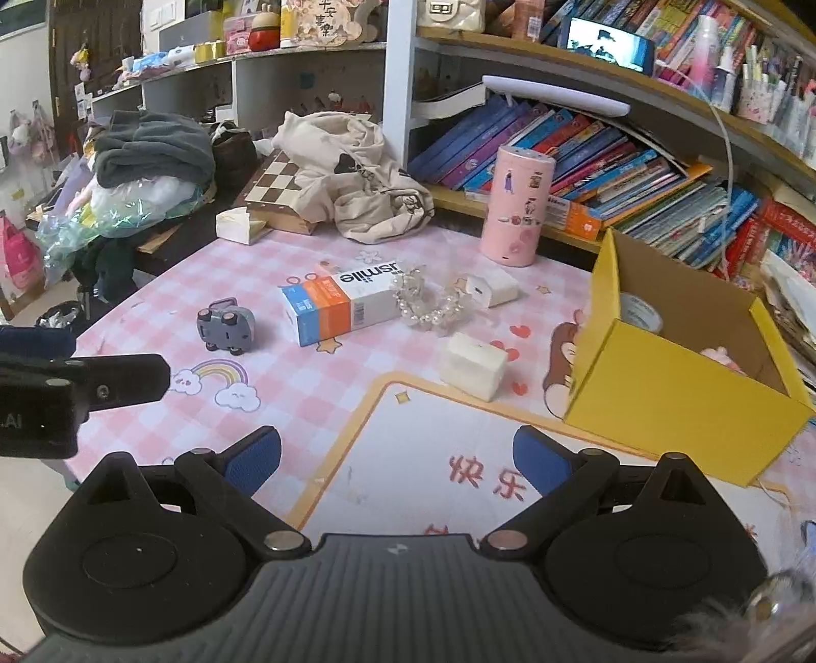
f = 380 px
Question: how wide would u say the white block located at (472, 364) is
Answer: 5.5 cm

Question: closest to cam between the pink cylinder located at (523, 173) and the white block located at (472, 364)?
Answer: the white block

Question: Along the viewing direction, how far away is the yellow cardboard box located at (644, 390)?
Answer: 25.5 cm

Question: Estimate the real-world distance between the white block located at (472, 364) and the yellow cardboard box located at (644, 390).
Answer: 14.9 cm

